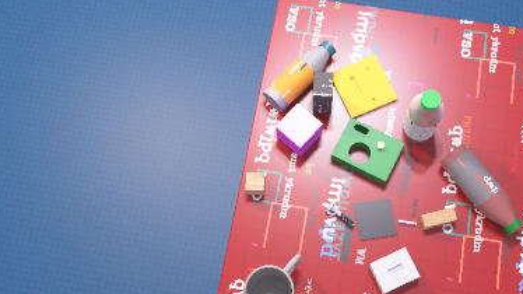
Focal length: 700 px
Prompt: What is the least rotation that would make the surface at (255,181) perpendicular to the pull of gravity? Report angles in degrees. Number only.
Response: 0

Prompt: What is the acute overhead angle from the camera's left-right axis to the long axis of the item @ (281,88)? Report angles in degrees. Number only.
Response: 45

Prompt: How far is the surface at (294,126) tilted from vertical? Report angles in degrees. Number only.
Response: 90

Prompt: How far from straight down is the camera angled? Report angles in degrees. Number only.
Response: 17

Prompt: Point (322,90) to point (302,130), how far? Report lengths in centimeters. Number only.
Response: 7

